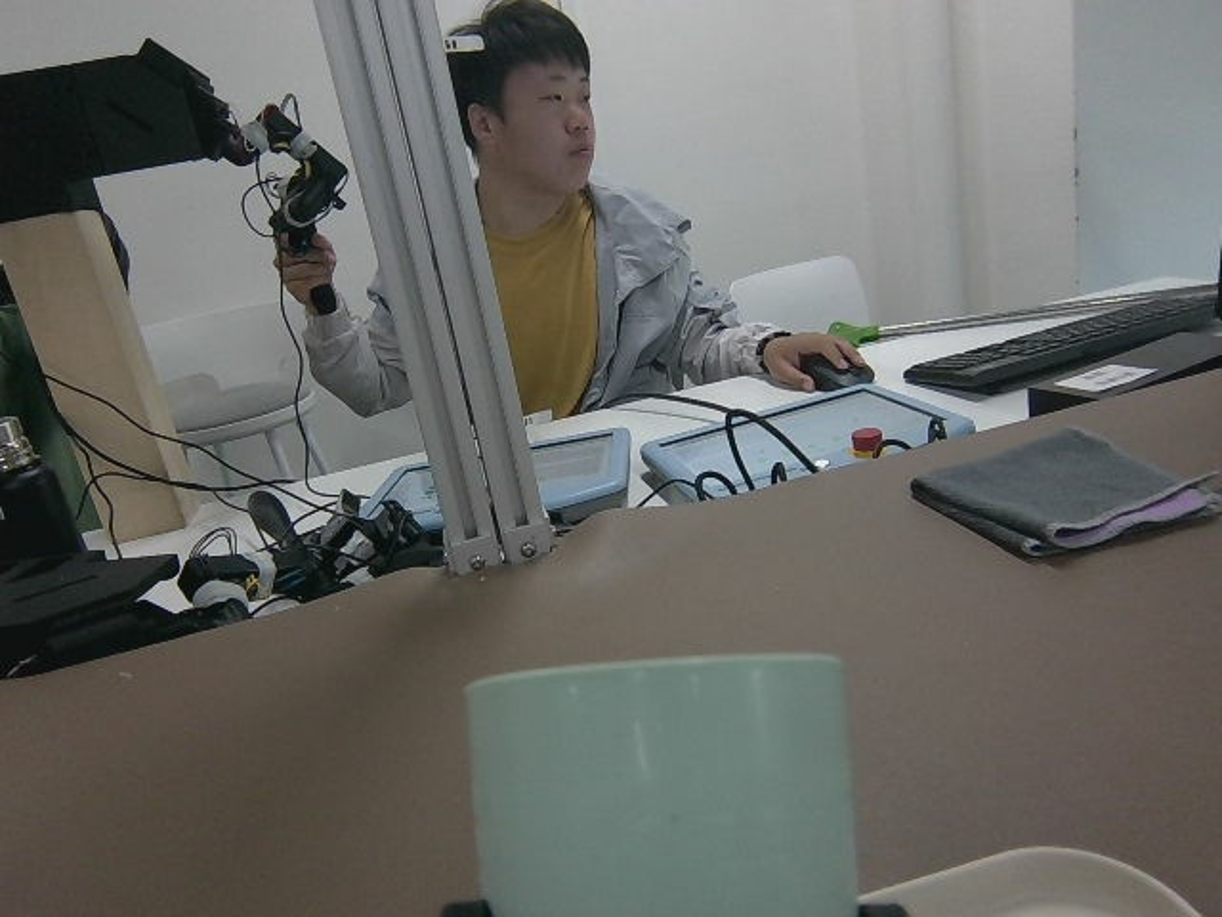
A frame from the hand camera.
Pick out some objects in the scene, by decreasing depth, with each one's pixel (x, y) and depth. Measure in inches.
- white chair: [812, 295], 80.3 in
- black keyboard: [1014, 362], 42.1 in
- black box: [1175, 356], 33.9 in
- red button: [865, 440], 33.0 in
- gray cloth: [1062, 490], 20.2 in

